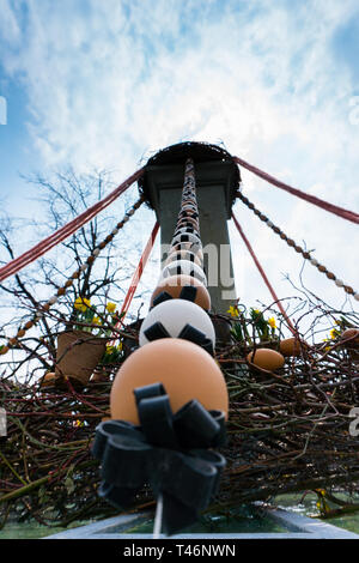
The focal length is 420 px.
I want the one farther from the camera, the white egg @ (177, 322) or the brown egg @ (172, 375).
A: the white egg
B: the brown egg

A

Give me the range from the camera to the spot at (127, 460).
A: 0.094 metres
B: 0.214 metres
C: 0.142 metres

C

Looking at this photo, is the spot at (164, 484) or the spot at (180, 367) farther from where the picture was taken?
A: the spot at (164, 484)
B: the spot at (180, 367)

B

How much distance separates the camera from the spot at (157, 406)?
A: 0.308 metres
B: 0.145 metres

B

